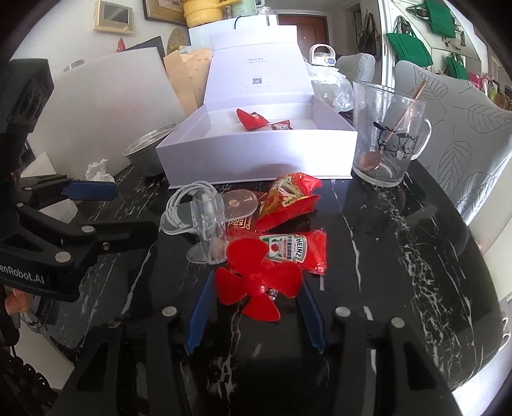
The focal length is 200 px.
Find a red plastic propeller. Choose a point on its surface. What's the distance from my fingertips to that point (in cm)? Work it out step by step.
Where the fingertips would meet: pixel (256, 275), depth ≈ 12.9 cm
Red plastic propeller: pixel (262, 275), depth ≈ 10.9 cm
Forward = object depth - fingertip depth = 10.9 - 12.9 = -2.0 cm
Right of the fingertips ≈ 0.3 cm
Down from the fingertips ≈ -0.6 cm
Total distance = √(forward² + right² + down²) = √((-2.0)² + 0.3² + (-0.6)²) = 2.1 cm
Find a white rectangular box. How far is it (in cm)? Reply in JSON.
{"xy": [260, 74], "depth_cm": 33.5}
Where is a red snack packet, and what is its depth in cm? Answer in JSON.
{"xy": [288, 200], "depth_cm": 14.1}
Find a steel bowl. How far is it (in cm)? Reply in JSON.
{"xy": [141, 153], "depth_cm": 21.1}
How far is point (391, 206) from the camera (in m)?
0.170
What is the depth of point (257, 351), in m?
0.101
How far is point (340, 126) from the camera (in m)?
0.211
